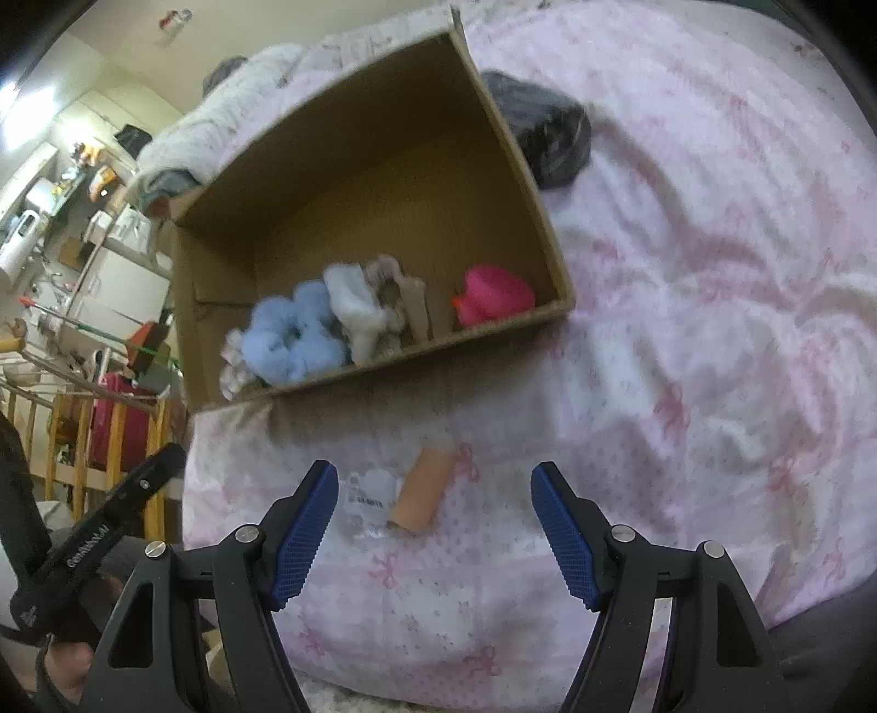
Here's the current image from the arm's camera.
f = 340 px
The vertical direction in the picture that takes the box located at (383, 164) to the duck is down.
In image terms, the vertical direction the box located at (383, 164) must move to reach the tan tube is down.
